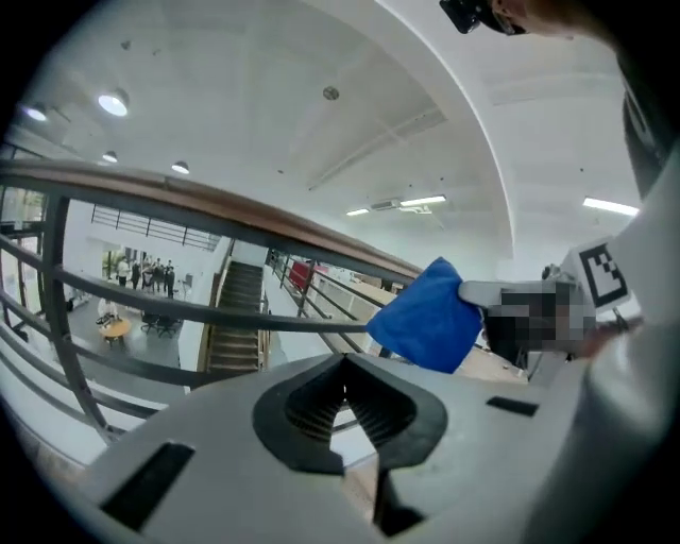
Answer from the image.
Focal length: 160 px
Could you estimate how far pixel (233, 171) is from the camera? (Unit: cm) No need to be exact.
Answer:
approximately 440 centimeters
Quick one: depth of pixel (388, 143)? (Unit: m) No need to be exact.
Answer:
approximately 2.54 meters
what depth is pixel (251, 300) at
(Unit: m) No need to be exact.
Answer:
approximately 4.54 meters
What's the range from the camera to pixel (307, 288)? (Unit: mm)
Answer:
approximately 2032 millimeters
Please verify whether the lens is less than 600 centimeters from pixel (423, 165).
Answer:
yes
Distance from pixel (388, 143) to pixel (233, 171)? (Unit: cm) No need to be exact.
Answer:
approximately 517 centimeters
